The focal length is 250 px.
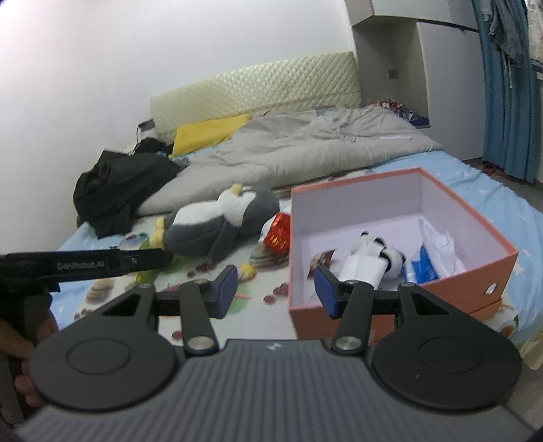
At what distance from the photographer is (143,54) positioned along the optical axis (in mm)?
1748

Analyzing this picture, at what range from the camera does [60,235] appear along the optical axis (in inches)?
46.01

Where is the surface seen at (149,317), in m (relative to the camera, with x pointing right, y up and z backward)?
(-0.040, -0.034, -0.068)

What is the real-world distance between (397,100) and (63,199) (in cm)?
278.3

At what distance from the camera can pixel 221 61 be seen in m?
1.85

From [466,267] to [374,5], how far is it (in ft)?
5.79

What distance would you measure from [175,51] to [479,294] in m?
2.44

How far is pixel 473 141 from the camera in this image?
1.71m

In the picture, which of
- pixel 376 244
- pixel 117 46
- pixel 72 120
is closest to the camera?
pixel 376 244

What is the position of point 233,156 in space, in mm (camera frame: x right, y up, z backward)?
(-185, 234, -1075)

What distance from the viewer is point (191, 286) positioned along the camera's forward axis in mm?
92

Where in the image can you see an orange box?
[502, 269]

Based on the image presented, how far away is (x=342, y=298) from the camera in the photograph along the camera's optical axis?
93mm

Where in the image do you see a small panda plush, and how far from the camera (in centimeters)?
(379,249), 35.2 centimeters

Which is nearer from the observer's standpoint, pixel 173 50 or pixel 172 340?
pixel 172 340

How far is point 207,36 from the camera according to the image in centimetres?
173.2

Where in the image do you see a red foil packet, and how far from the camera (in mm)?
[277, 233], 536 mm

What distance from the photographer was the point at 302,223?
56.9cm

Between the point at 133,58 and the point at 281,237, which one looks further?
the point at 133,58

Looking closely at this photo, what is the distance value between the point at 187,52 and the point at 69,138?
1.22 metres
